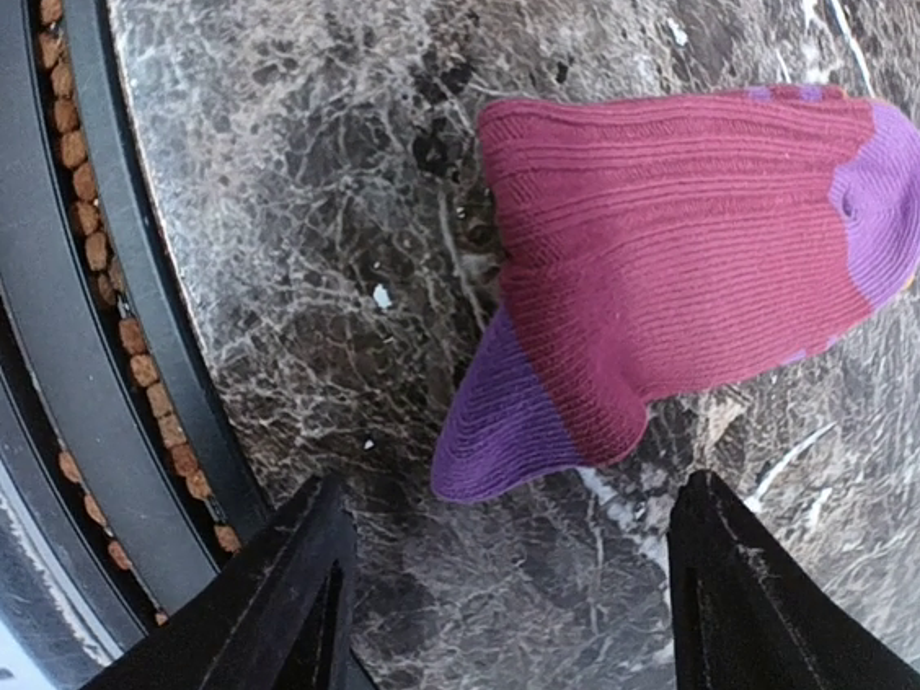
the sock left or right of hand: Right.
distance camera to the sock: 13cm.
